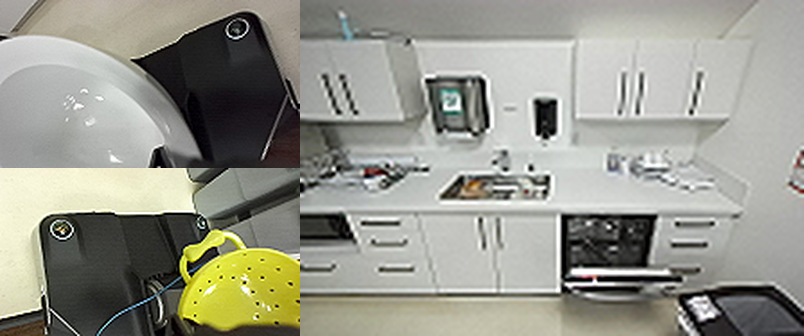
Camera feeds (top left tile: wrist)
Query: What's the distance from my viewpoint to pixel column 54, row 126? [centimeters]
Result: approximately 17.3 centimeters
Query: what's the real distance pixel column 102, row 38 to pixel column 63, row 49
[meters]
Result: approximately 0.946 meters
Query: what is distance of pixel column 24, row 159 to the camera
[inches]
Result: approximately 6.5 inches
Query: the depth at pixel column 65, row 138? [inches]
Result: approximately 6.9 inches
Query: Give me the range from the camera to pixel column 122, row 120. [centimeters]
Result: approximately 16.5 centimeters
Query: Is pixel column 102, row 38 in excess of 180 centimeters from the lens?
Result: no
